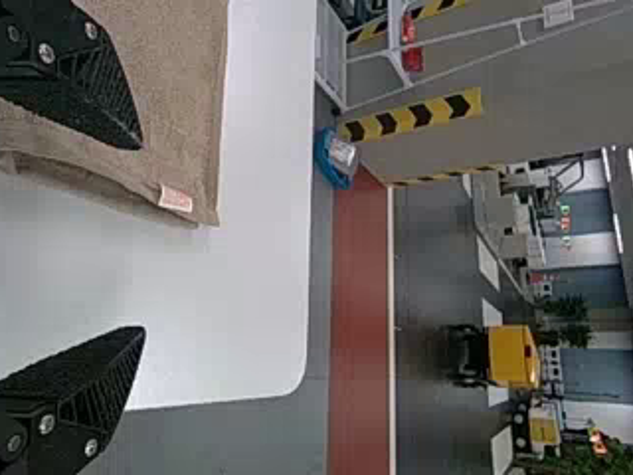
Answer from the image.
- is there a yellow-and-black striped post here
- Yes.
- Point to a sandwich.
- This image doesn't seem to have a sandwich in it.
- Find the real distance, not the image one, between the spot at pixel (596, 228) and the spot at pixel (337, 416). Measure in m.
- ~12.56 m.
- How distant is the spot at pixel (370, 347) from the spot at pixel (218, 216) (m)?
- ~2.40 m.
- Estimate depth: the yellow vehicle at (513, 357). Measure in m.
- ~4.09 m.
